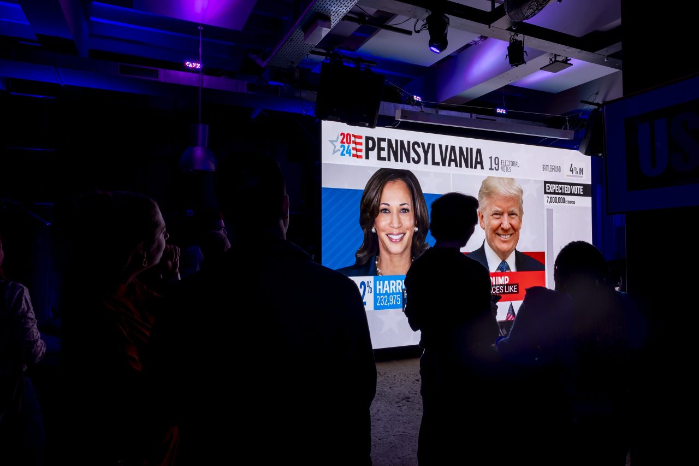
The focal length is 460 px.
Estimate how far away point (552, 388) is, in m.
1.854
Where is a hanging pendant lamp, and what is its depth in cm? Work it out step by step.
Position in the image: (197, 137)
Endpoints: (196, 170), (201, 26)
Size in pixels = √((201 − 196)² + (170 − 26)²) = 144 px
Real size ≈ 131.8 cm
Depth = focal length × real size / size in pixels = 460 × 131.8 / 144 = 421.0 cm
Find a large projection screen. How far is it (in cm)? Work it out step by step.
Position in the image: (438, 177)
Endpoints: (323, 213), (591, 205)
Size in pixels = √((591 − 323)² + (213 − 205)²) = 268 px
Real size ≈ 284.7 cm
Depth = focal length × real size / size in pixels = 460 × 284.7 / 268 = 488.7 cm
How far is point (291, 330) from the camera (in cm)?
135.9
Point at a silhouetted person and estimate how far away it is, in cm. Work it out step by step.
Position in the image: (268, 341)
Endpoints: (241, 152), (287, 463)
Size in pixels = √((287 − 241)² + (463 − 152)²) = 314 px
Real size ≈ 92.5 cm
Depth = focal length × real size / size in pixels = 460 × 92.5 / 314 = 135.5 cm
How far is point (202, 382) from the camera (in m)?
1.351
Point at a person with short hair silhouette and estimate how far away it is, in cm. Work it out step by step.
Position in the image: (451, 324)
Endpoints: (446, 463), (453, 192)
Size in pixels = √((453 − 446)² + (463 − 192)²) = 271 px
Real size ≈ 113.5 cm
Depth = focal length × real size / size in pixels = 460 × 113.5 / 271 = 192.7 cm
